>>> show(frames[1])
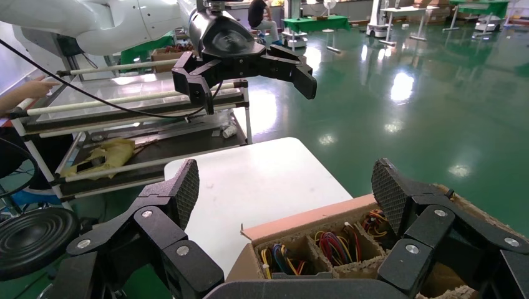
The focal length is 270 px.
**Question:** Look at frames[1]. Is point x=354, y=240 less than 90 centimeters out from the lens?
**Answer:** yes

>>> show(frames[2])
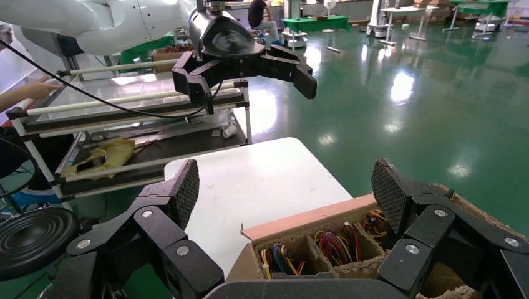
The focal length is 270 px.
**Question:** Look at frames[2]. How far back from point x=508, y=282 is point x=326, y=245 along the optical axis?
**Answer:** 35.9 centimeters

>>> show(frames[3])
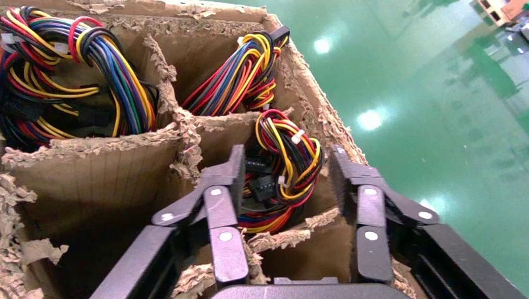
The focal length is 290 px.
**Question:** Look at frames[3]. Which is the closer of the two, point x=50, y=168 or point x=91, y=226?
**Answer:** point x=50, y=168

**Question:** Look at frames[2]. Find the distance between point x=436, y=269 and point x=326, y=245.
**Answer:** 18.8 centimeters

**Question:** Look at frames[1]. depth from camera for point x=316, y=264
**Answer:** 42.7 centimeters

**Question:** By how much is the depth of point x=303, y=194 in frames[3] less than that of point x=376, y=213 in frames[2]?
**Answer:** 28.3 centimeters

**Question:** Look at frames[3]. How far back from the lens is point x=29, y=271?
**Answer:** 13.0 centimeters

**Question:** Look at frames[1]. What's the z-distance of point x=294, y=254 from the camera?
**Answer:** 45.8 centimeters

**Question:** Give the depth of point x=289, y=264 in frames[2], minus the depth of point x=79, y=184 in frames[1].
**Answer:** -89.3 centimeters

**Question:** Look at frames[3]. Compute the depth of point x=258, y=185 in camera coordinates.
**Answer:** 22.6 centimeters

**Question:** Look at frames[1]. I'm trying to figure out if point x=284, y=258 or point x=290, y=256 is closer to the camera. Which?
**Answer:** point x=284, y=258

